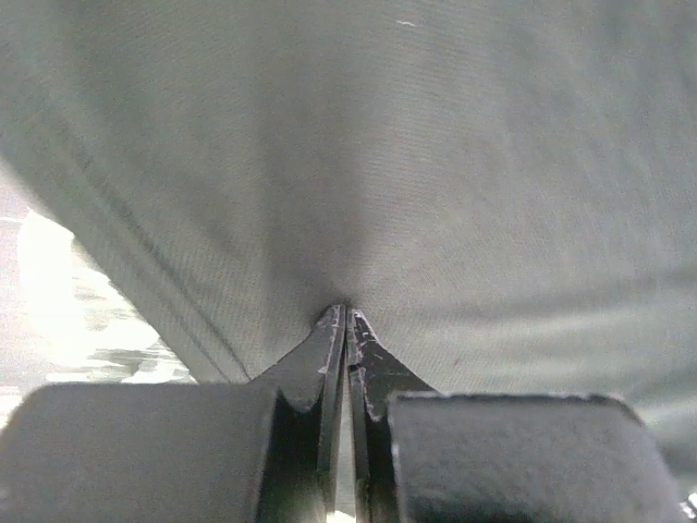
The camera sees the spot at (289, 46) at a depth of 120 mm.
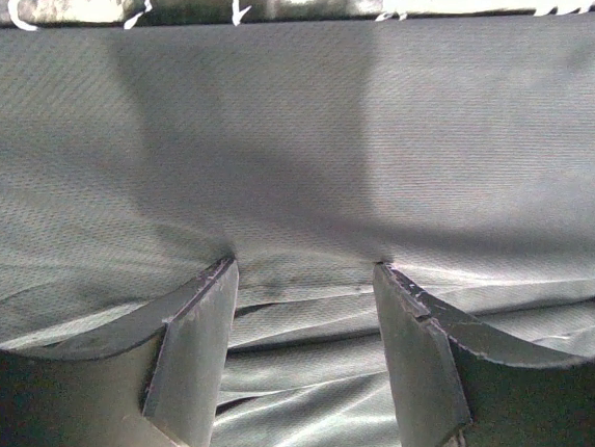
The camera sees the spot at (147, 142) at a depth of 123 mm.
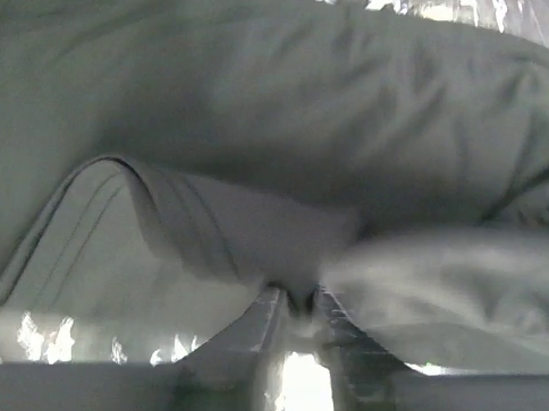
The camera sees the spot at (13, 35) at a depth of 170 mm.
